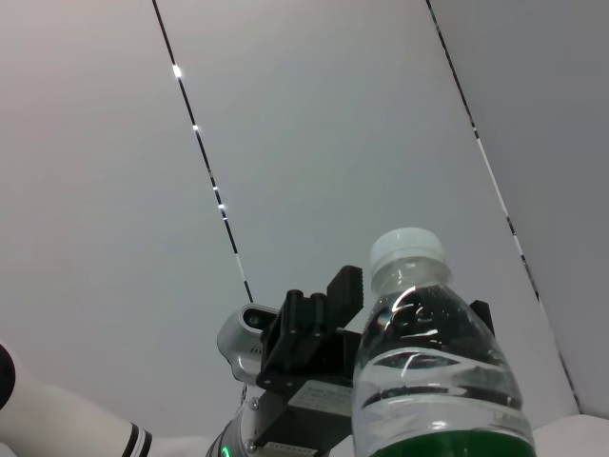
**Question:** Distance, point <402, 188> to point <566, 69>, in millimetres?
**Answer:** Close to 267 millimeters.

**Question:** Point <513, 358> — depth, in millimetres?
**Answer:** It's roughly 825 millimeters from the lens.

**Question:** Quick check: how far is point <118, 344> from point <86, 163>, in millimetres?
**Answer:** Just about 237 millimeters.

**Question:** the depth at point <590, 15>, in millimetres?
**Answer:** Estimated at 575 millimeters.

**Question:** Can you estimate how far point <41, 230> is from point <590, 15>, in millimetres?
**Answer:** Estimated: 671 millimeters.

